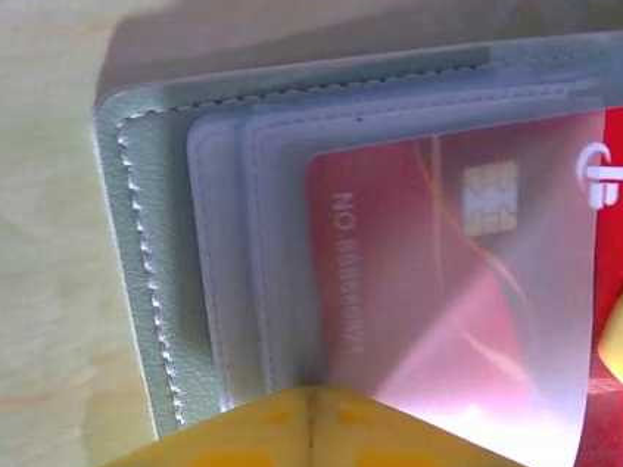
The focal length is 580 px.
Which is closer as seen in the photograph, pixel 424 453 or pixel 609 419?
pixel 424 453

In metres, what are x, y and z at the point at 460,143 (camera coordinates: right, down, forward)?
(0.021, -0.012, 0.080)

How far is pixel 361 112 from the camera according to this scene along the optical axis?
0.254ft

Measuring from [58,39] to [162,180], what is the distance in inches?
0.83

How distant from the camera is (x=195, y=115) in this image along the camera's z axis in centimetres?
7.4

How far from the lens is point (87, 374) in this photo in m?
0.083

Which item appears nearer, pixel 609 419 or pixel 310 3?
pixel 310 3

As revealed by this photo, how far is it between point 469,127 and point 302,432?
0.154 feet

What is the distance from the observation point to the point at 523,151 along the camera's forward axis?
82 mm

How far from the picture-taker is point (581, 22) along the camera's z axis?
0.350ft

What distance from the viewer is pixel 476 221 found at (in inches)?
3.33

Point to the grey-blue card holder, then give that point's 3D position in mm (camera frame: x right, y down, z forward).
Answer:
[150, 290], at (-23, 8, 82)

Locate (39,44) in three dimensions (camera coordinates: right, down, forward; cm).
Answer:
(-3.1, -2.2, 6.5)

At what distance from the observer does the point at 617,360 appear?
3.77 inches

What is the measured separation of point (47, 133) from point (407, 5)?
0.055m

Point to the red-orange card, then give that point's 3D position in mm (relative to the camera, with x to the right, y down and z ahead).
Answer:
(452, 274), at (21, 6, 87)

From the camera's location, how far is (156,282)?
81 millimetres
